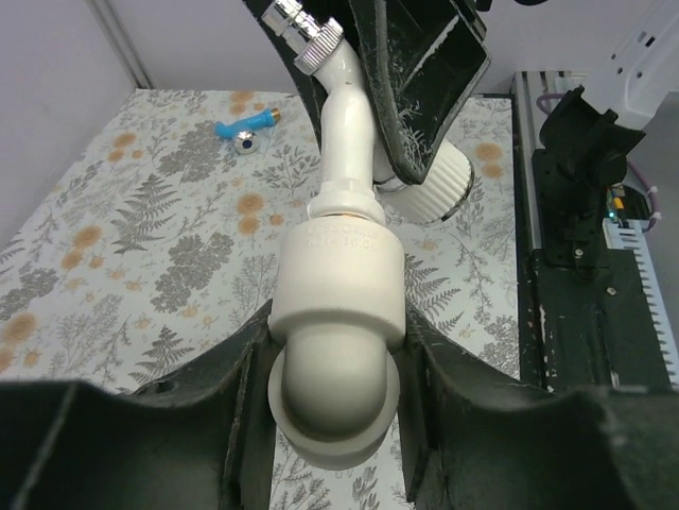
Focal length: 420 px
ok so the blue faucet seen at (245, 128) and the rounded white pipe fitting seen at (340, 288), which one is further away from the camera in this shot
blue faucet

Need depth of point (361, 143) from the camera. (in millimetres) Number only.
143

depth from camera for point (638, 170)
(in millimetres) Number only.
545

